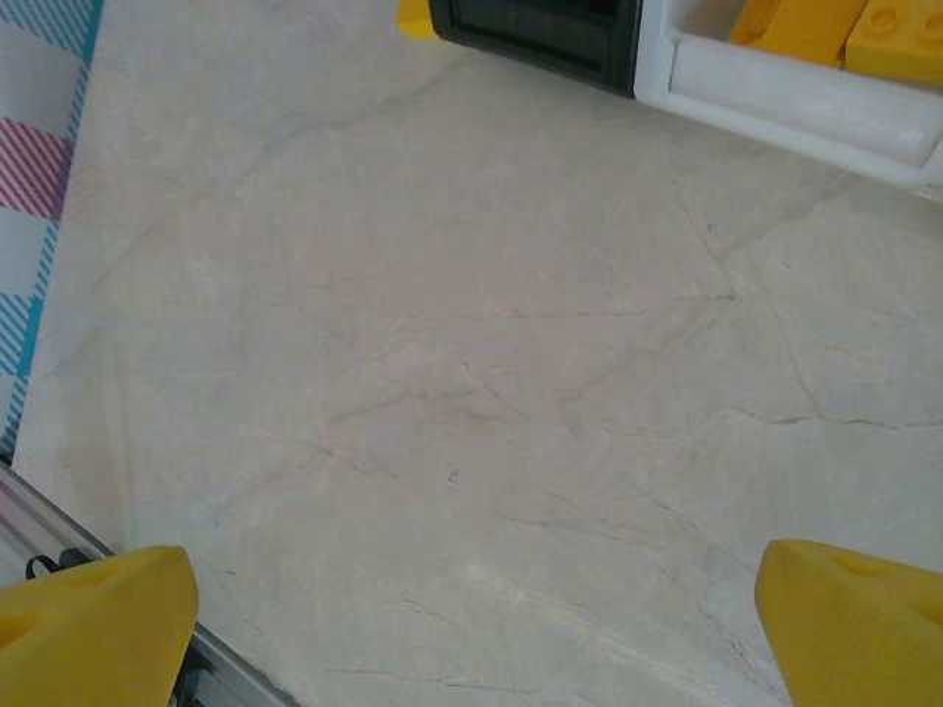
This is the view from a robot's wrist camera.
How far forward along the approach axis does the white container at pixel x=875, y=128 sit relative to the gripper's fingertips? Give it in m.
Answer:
0.120
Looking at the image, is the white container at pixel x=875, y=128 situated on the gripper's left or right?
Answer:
right
